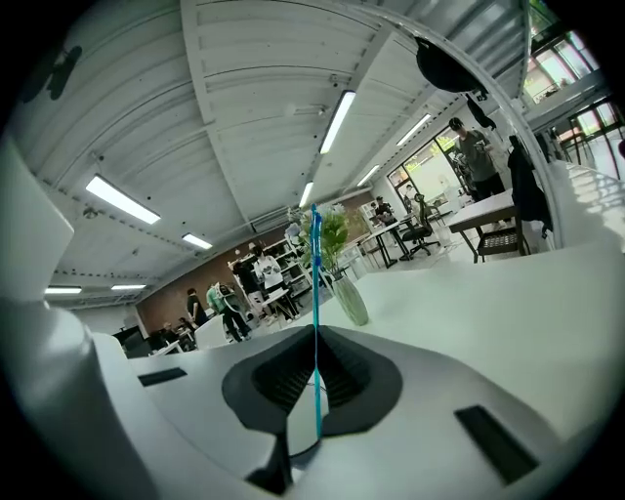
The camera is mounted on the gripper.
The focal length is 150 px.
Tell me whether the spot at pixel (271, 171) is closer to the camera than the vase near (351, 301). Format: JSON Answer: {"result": false}
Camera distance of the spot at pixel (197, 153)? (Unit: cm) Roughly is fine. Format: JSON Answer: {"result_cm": 202}
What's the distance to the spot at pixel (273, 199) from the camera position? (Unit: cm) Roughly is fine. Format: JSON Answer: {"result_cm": 552}
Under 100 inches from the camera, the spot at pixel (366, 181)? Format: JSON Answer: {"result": false}
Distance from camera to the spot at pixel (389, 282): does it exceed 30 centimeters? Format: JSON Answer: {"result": true}
